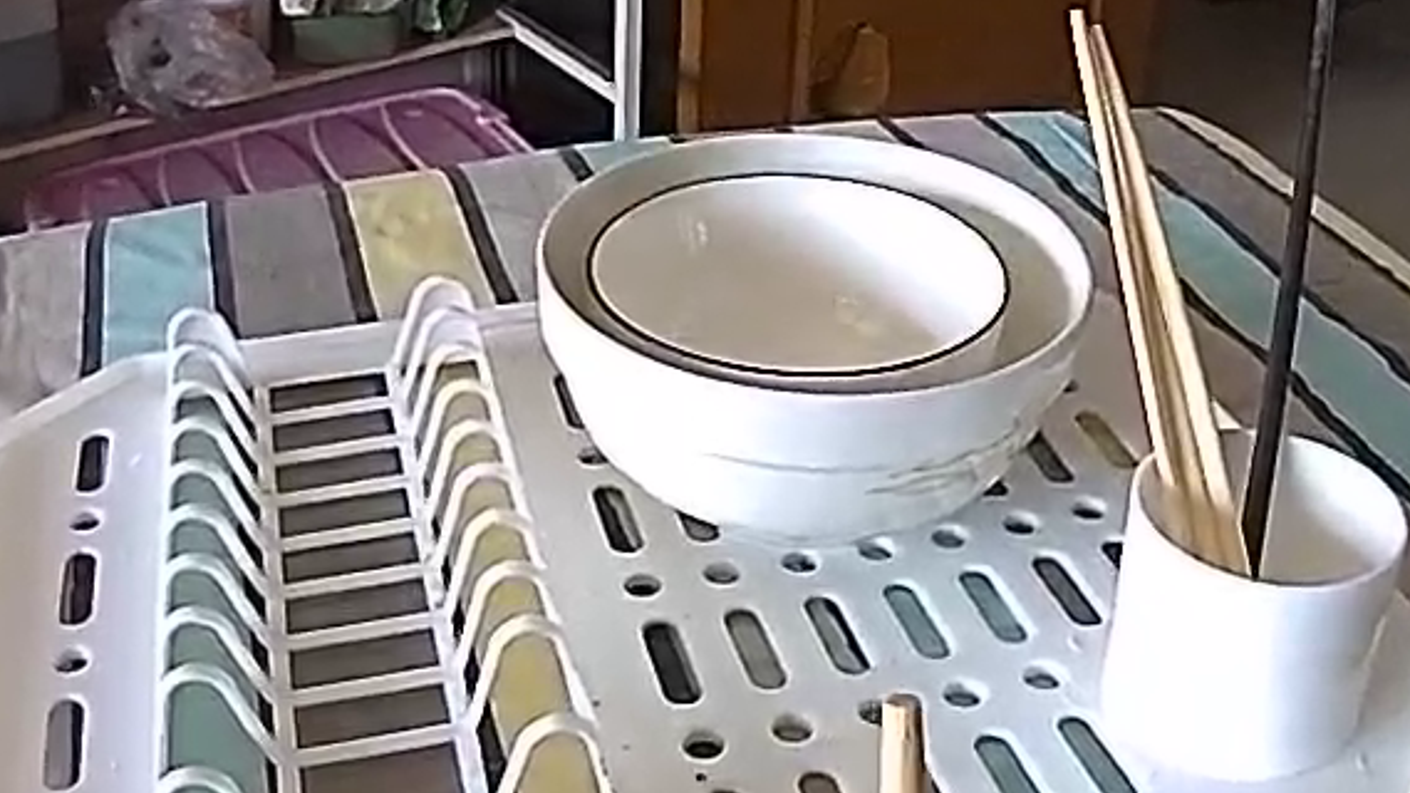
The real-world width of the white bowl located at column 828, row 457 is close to 14.4 cm.
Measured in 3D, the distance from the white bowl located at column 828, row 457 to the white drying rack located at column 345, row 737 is 14.0 cm.
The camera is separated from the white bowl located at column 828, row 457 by 37.7 cm.
